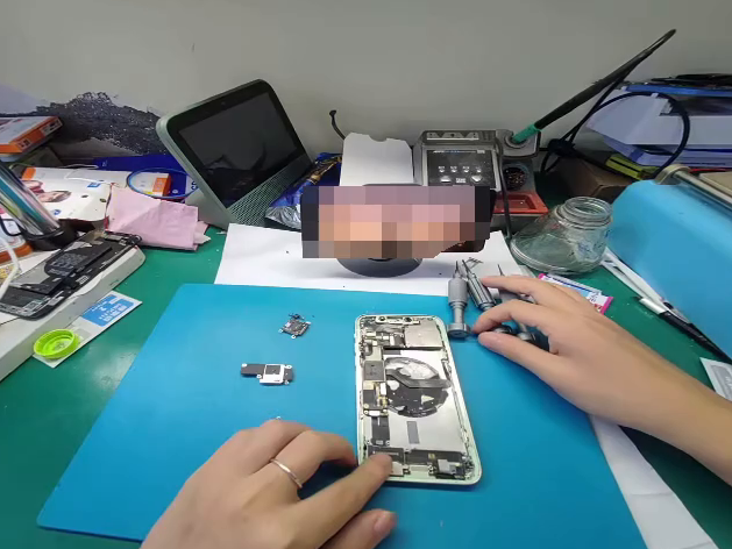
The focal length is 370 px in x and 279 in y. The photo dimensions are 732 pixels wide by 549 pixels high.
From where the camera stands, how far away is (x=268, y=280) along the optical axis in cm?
35.0

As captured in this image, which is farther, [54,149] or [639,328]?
[54,149]

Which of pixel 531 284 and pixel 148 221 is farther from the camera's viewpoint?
pixel 148 221

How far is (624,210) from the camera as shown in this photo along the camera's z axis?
0.380 meters

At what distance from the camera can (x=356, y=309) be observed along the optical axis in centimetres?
32.5

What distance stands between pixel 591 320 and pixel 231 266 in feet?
0.972

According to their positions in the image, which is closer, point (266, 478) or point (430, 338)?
point (266, 478)

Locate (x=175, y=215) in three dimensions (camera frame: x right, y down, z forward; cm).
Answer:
(-19.9, -8.1, 35.7)

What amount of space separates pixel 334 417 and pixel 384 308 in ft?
0.396

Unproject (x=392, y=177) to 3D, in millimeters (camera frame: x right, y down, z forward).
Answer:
(28, -144, 409)

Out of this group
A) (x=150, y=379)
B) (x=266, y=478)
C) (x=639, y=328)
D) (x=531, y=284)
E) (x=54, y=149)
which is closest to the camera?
(x=266, y=478)

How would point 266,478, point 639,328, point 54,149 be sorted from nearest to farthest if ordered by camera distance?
point 266,478
point 639,328
point 54,149

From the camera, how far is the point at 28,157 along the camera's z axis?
424 millimetres

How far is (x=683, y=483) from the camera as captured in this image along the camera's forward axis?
0.819ft

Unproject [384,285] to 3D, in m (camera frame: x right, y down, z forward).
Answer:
(0.016, 0.013, 0.352)

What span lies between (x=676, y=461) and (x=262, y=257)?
350mm

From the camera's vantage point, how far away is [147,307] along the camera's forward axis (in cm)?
31.7

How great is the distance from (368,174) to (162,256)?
0.839 ft

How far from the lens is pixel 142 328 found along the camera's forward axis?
0.982ft

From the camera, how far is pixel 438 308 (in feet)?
1.079

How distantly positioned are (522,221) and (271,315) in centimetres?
28.6

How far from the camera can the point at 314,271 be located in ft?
1.181

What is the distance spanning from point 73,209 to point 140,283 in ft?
0.469
